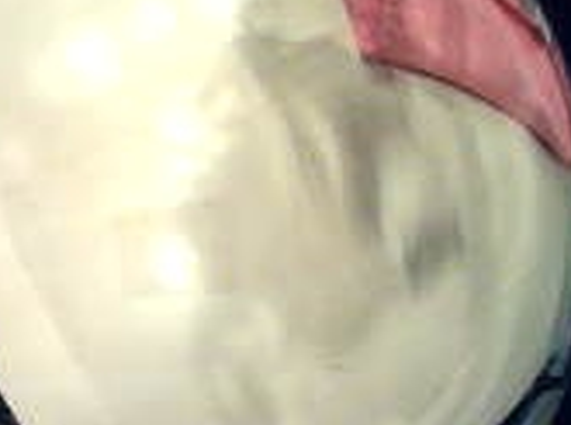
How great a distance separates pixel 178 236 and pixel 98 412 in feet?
0.503

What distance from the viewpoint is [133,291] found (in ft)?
0.383

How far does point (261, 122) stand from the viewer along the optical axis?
12.0 cm

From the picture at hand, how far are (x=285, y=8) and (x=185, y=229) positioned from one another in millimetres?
122

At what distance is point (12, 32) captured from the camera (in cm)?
8.0

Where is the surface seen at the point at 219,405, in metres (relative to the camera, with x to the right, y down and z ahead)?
(-0.026, 0.118, 0.137)

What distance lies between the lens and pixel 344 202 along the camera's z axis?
13.3 cm

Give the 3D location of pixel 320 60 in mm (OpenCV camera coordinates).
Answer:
(23, -70, 124)

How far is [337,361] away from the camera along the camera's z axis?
146mm

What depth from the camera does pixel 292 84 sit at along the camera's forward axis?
122 millimetres

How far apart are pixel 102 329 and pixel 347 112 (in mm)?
176

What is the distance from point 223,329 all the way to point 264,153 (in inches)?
3.56

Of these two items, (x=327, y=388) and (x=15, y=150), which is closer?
(x=15, y=150)

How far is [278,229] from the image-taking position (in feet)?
0.419

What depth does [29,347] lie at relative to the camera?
105 mm

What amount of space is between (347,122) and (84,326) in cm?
18.1

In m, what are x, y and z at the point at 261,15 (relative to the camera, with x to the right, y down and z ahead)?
(0.000, -0.095, 0.115)

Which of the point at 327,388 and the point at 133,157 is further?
the point at 327,388

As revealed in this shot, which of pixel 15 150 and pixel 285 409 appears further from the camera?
pixel 285 409

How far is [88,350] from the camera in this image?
115 mm

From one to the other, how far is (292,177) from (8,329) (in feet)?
0.715
